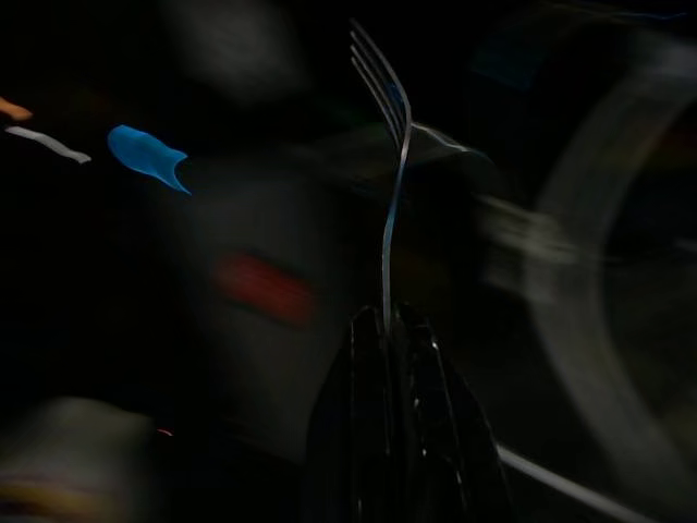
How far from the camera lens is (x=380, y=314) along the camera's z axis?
0.350ft

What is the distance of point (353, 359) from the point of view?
90 mm

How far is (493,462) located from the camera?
70 mm

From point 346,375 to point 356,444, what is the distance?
17 mm

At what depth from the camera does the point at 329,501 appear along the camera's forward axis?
6.7cm

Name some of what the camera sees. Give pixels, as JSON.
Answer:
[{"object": "metal fork", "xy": [387, 253]}]

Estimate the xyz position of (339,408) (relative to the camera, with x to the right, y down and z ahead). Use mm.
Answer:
(-2, 26, 79)

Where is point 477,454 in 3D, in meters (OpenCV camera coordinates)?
(0.020, 0.031, 0.070)

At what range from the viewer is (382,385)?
0.082 m

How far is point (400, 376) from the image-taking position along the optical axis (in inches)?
3.33

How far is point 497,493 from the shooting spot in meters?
0.067

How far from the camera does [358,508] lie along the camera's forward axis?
0.067 m
